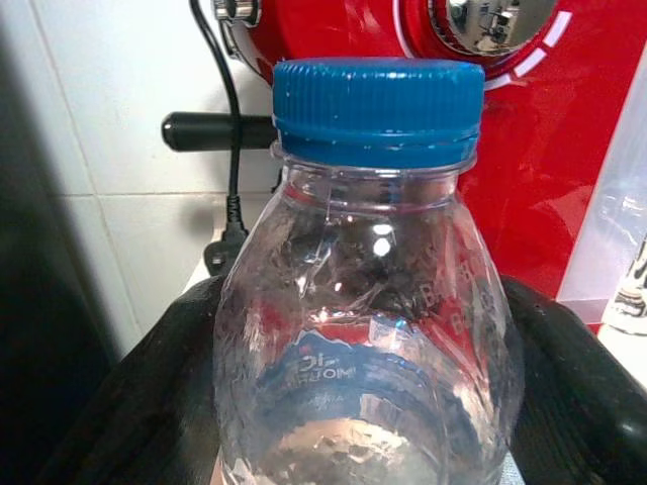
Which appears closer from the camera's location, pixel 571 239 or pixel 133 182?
pixel 571 239

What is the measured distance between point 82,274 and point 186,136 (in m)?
0.284

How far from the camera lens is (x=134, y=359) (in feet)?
0.220

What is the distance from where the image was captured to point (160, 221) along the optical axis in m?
0.477

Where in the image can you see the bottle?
[369, 304]

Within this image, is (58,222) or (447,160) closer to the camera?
(447,160)

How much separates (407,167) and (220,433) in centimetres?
5.8

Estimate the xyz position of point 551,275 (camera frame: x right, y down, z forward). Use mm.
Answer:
(126, 18, 232)

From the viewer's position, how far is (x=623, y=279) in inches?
9.68

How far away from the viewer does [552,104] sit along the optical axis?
0.185 m

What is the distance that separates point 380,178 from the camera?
2.53 inches

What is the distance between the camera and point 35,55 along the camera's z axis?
381 millimetres

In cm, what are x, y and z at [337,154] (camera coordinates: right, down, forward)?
(0.1, -1.4, 6.2)

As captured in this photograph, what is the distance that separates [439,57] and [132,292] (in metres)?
0.502

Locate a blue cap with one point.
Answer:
[376,98]

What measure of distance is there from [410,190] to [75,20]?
1.416 ft

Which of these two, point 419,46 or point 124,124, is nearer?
point 419,46

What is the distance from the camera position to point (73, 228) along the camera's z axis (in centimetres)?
46.8

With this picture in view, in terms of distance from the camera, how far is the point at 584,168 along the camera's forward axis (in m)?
0.201
